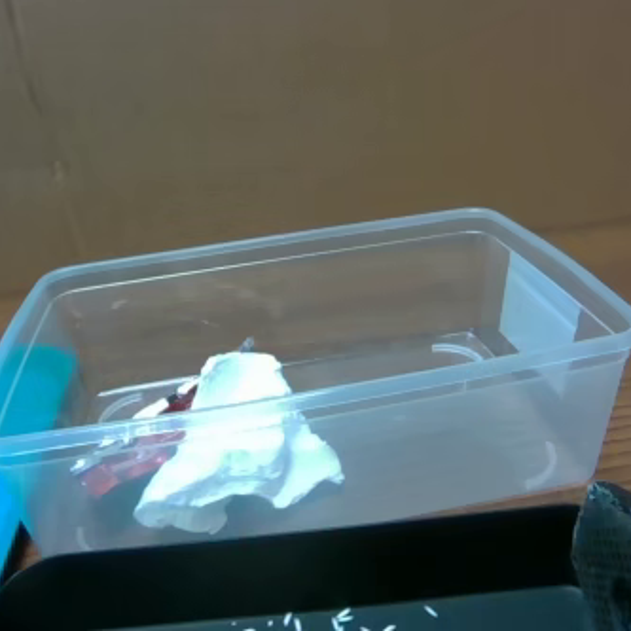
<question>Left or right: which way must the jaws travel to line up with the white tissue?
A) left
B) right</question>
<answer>A</answer>
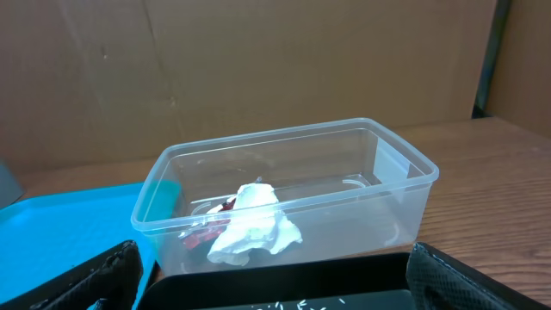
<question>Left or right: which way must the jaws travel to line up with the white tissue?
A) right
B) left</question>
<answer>B</answer>
